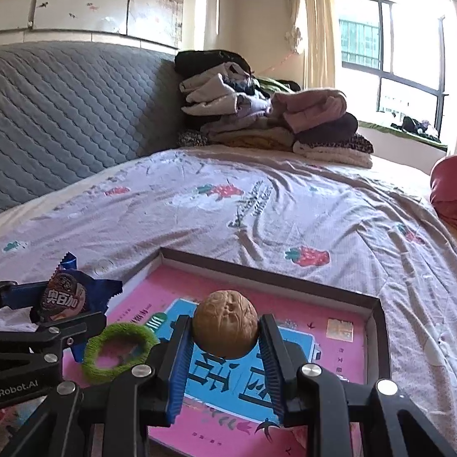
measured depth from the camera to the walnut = 10.5 centimeters
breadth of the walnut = 3.0 centimeters
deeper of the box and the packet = the box
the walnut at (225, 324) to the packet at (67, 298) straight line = 12.6 centimeters
